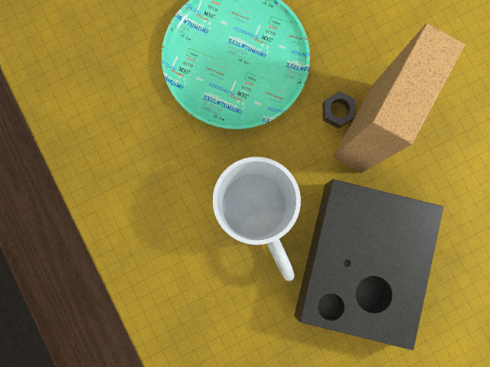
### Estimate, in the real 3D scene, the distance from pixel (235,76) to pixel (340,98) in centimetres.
11

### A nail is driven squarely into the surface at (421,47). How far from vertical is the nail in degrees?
0

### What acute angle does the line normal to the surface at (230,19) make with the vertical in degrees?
0

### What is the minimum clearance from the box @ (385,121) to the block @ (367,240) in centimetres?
2

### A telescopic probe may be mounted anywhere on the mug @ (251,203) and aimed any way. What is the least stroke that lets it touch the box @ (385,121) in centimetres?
6

